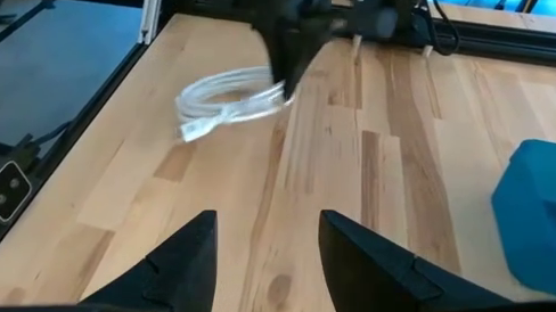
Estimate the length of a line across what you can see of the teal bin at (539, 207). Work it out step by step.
True size ≈ 13.6 cm
Edge pixels: (544, 141), (544, 290)
Size in pixels = 290 − 141 = 149 px
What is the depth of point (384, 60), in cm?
55.6
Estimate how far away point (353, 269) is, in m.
0.081
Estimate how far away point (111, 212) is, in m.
0.354
